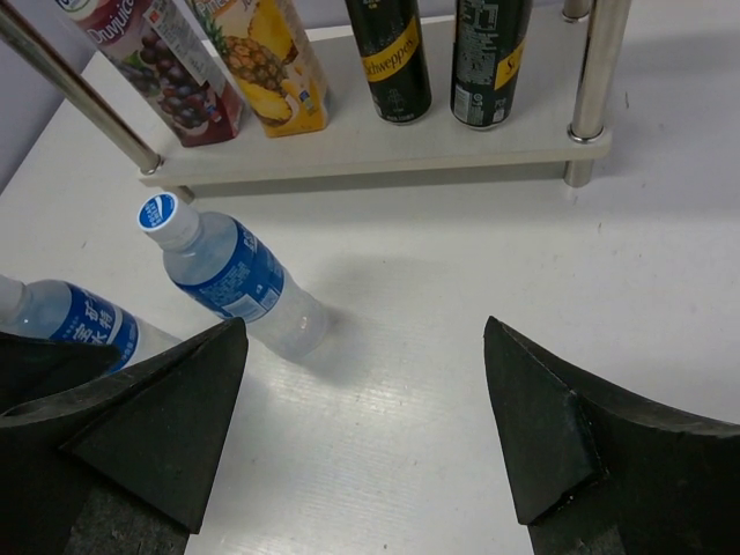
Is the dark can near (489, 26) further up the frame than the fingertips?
Yes.
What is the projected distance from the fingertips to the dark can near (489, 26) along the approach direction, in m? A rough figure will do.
0.26 m.
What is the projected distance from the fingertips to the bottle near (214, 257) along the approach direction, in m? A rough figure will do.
0.12 m.
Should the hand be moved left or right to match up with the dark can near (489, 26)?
Right.
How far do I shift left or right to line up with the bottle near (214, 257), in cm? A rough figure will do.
10 cm to the left.
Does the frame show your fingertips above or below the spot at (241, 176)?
Below.
